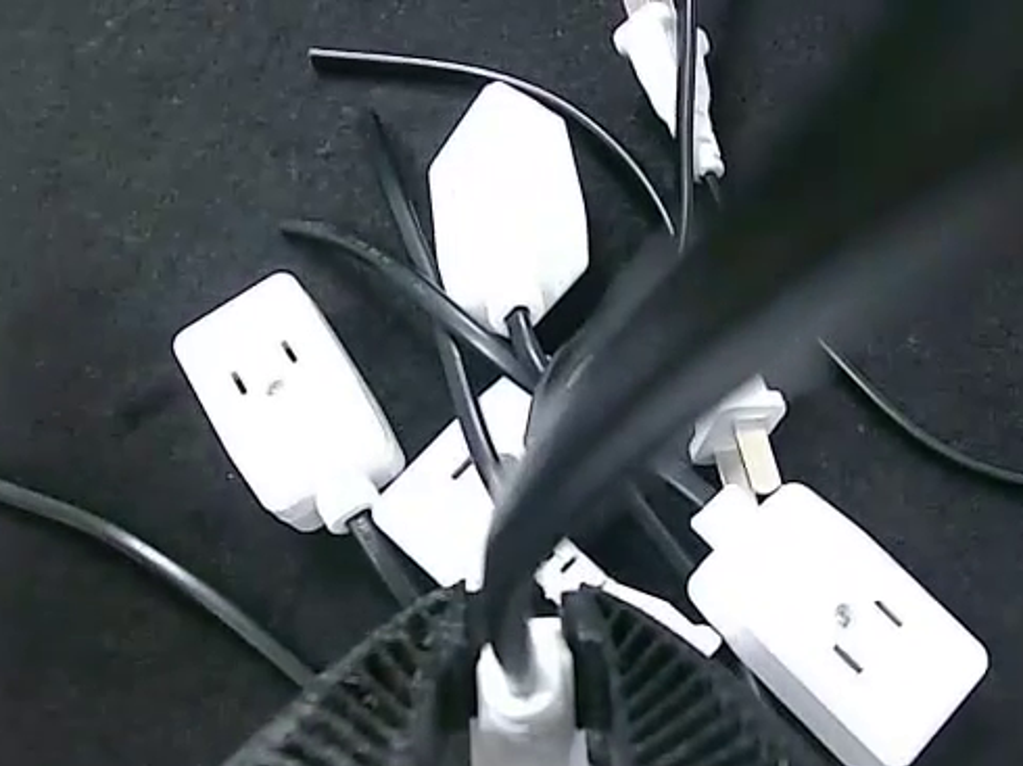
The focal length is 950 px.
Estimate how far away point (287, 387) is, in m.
0.189
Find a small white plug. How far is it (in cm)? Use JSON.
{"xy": [508, 199], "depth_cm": 19.0}
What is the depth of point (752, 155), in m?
0.221
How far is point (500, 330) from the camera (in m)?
0.187
